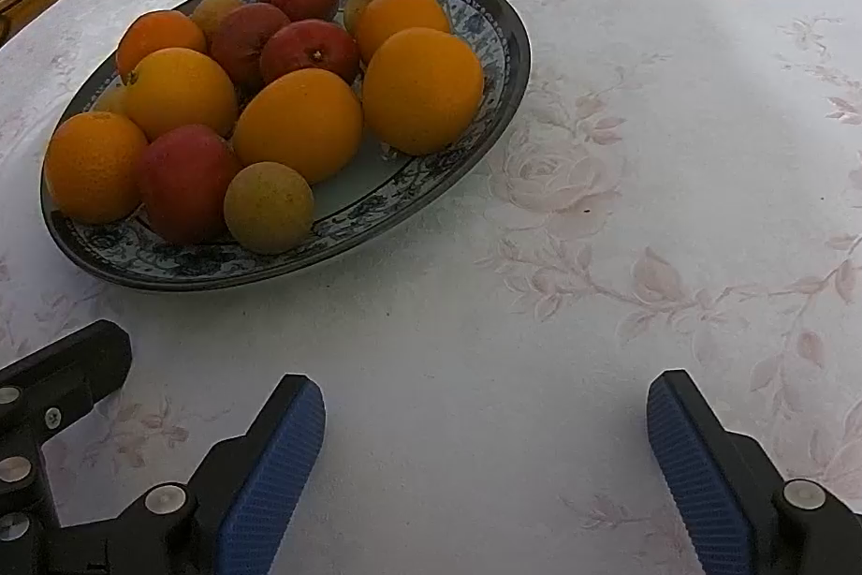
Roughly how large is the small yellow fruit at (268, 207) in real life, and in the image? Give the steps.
Physical span ~ 2.3 cm
Edges: (268, 161), (268, 254)
Apparent span = 254 - 161 = 93 px
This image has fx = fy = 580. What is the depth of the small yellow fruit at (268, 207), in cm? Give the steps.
Depth = focal length * physical span / apparent span = 580 * 2.3 / 93 = 14.3 cm
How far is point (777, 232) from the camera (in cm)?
14.9
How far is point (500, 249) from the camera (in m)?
0.15
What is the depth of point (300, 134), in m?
0.14
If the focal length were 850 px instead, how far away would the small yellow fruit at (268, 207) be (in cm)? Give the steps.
Depth = focal length * physical span / apparent span = 850 * 2.3 / 93 = 21.0 cm
